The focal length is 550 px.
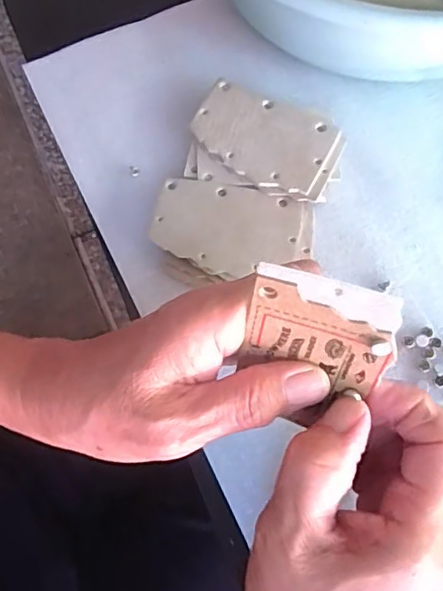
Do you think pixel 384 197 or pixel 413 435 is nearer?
pixel 413 435

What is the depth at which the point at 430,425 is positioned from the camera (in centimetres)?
20.9

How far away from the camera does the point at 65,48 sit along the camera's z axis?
362 mm

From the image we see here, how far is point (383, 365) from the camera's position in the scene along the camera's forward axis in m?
0.205

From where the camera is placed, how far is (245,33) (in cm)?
36.4

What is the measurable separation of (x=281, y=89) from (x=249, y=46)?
1.59 inches

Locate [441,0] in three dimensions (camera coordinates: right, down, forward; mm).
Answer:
(108, -145, 254)

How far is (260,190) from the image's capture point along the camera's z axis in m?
0.316

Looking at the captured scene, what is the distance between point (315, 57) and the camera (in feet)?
1.081

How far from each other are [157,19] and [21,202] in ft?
2.927

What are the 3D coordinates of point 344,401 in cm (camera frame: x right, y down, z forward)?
(4.8, 3.9, 21.5)

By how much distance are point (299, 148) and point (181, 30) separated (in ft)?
0.421

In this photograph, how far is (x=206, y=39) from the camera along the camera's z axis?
0.360m

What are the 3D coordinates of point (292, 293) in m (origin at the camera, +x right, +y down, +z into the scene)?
(0.026, -0.002, 0.193)

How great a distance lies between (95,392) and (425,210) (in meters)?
0.221

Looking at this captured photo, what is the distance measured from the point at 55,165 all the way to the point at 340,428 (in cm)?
114.3

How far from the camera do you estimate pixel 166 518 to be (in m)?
0.448

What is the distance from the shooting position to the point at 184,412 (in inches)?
8.25

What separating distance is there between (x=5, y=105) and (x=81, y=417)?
1.183 meters
